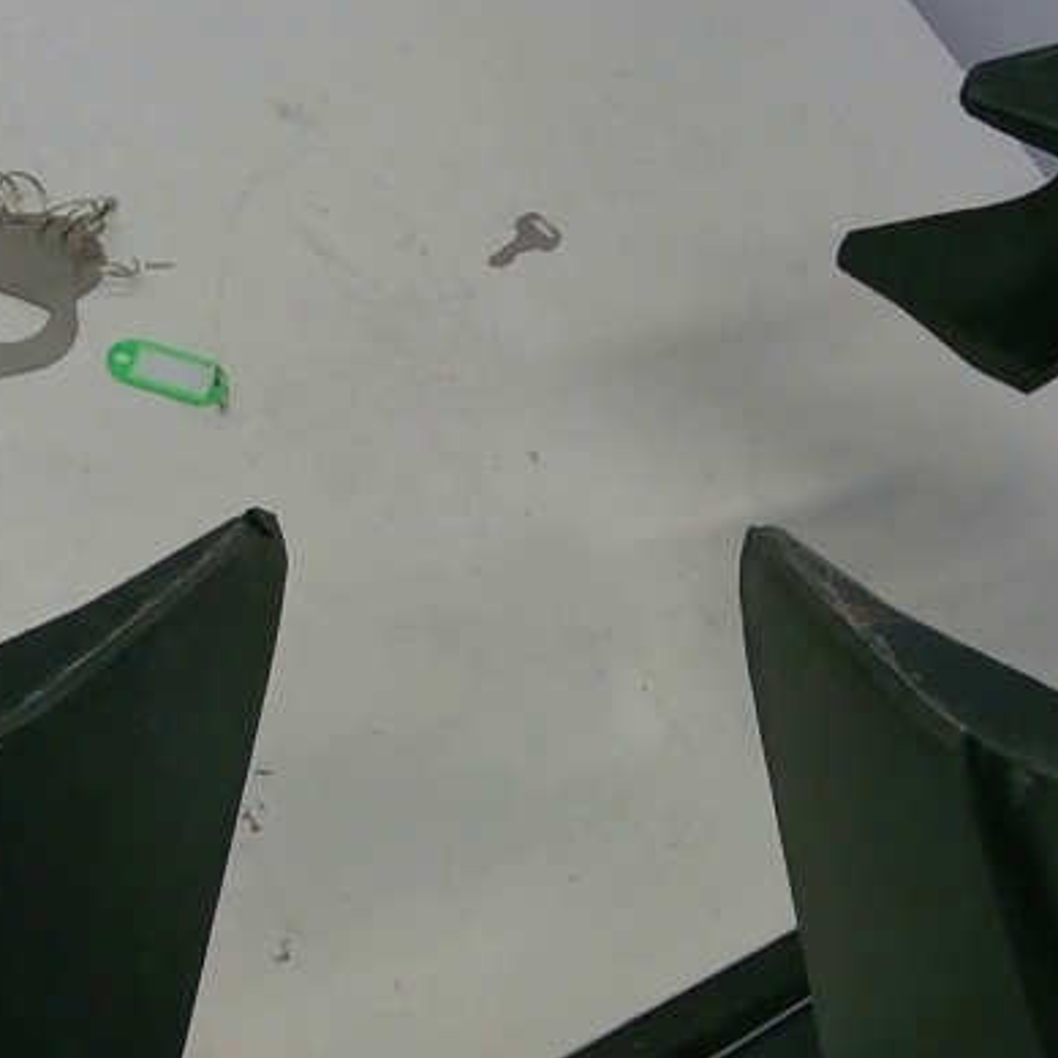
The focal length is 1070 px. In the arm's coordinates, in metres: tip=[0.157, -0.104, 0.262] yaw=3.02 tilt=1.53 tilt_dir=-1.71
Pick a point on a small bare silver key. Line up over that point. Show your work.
Small bare silver key: pixel (526, 243)
Where the gripper would land: (198, 910)
Gap right in the image: about 0.103 m
Gap up in the image: about 0.339 m
Image right, in the arm's axes = (cos(yaw), sin(yaw)) = (cos(3.02), sin(3.02)) = (-0.993, 0.121)
Image up, in the arm's axes = (-sin(yaw), cos(yaw)) = (-0.121, -0.993)
Move = gap right * image right + gap up * image up = 0.103 * (-0.993, 0.121) + 0.339 * (-0.121, -0.993) = (-0.143, -0.324) m
Goal = tip + move = (0.157, -0.104) + (-0.143, -0.324) = (0.014, -0.428) m
Distance to move = sqrt((-0.143)^2 + (-0.324)^2) = 0.354 m
Lined up already (within 0.02 m)? 0.354 >= 0.02, so no
